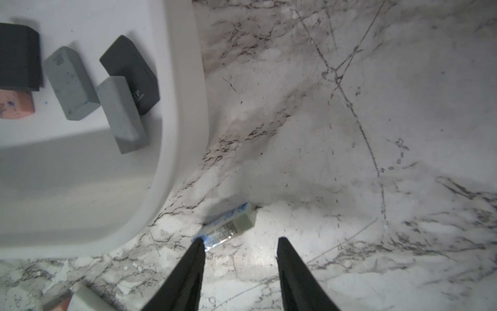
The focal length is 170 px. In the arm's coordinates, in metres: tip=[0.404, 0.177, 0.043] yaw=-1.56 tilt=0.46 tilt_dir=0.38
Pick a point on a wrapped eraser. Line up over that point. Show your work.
Wrapped eraser: at (231, 222)
Spot straight below the gripper: (250, 225)
Gap right in the image ~ -0.010 m
Gap up in the image ~ 0.008 m
Image right, in the arm's axes = (cos(yaw), sin(yaw)) = (cos(-1.56), sin(-1.56)) = (0.011, -1.000)
Image up, in the arm's axes = (-sin(yaw), cos(yaw)) = (1.000, 0.011)
Move = gap right * image right + gap up * image up = -0.010 * (0.011, -1.000) + 0.008 * (1.000, 0.011) = (0.008, 0.010) m
Goal = tip + move = (0.404, 0.177) + (0.008, 0.010) = (0.412, 0.187) m
Length of the move = sqrt(0.008**2 + 0.010**2) = 0.013 m
Already lined up (within 0.02 m)? 0.013 < 0.02, so yes
